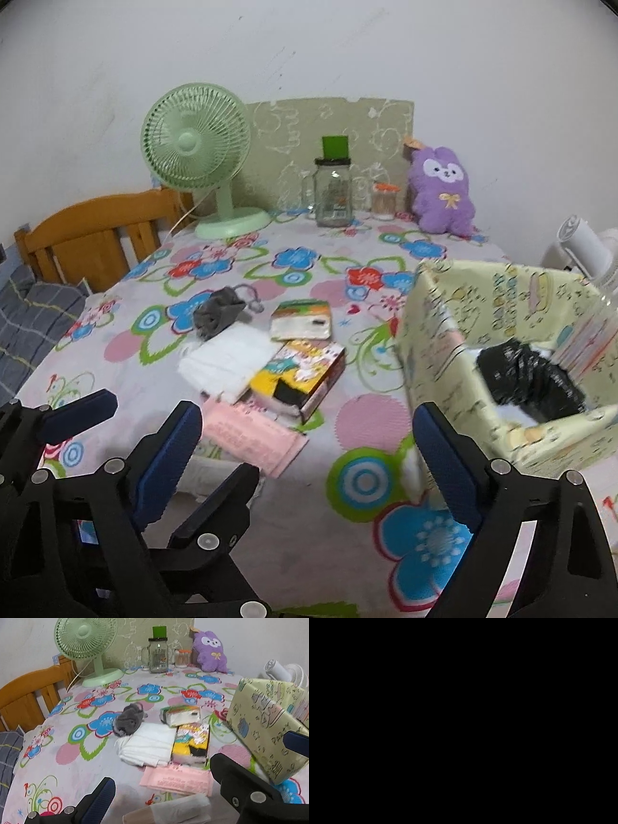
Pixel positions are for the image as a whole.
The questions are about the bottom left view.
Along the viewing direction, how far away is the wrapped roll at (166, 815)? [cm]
14.2 cm.
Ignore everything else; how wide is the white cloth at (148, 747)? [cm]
8.2 cm.
